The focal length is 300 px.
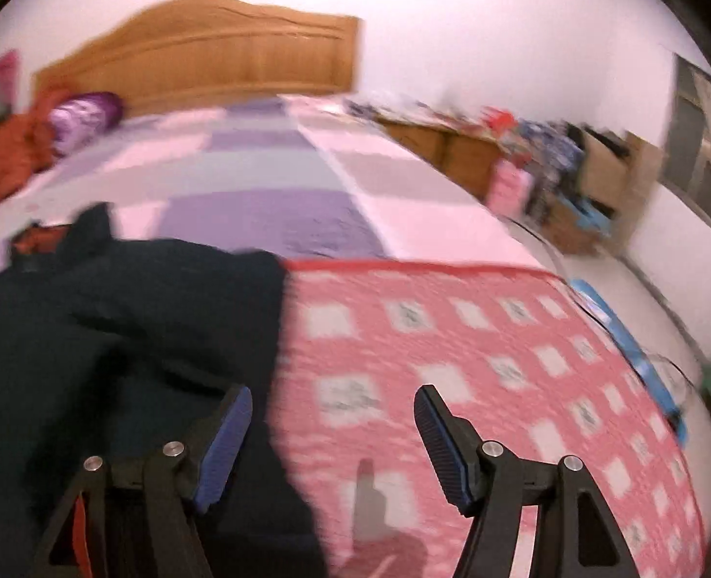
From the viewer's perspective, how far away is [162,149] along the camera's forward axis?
2.214 feet

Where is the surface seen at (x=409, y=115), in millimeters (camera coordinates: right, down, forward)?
(313, -970, 1454)

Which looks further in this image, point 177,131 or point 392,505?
point 177,131

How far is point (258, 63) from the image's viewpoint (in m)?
1.21

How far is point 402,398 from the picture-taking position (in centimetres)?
20.6

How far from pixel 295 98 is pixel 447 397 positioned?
65.19 inches

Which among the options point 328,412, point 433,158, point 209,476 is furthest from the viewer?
point 433,158

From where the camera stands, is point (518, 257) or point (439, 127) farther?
point (439, 127)

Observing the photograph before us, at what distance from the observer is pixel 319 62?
1.30 meters

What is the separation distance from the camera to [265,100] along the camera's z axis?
133.5cm

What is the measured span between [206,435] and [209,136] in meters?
1.00

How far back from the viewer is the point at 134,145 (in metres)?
0.74

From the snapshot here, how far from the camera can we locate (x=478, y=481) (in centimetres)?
6.2

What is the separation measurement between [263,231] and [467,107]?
2017 mm

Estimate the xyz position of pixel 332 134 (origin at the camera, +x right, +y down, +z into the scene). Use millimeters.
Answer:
(-72, -536, 935)

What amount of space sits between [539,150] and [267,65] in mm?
1947

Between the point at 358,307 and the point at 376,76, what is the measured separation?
1741mm

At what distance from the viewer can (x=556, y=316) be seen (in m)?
0.33

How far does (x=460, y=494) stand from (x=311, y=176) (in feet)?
1.85

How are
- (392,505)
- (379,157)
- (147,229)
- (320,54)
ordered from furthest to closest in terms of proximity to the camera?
1. (320,54)
2. (379,157)
3. (147,229)
4. (392,505)

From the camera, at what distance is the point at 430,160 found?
5.279 ft

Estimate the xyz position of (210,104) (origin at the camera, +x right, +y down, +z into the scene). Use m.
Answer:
(-0.755, -1.024, 1.260)

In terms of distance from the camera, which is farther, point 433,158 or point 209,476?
point 433,158
